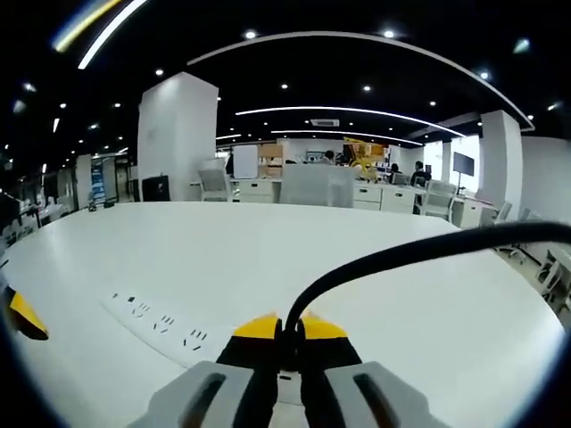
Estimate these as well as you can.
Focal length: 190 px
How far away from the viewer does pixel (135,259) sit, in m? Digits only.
0.258
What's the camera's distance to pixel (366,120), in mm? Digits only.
4735
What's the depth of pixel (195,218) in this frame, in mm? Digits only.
513
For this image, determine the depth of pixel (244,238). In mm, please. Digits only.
373
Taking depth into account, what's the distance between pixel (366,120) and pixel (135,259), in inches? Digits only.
242.6
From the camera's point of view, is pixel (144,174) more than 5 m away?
No.
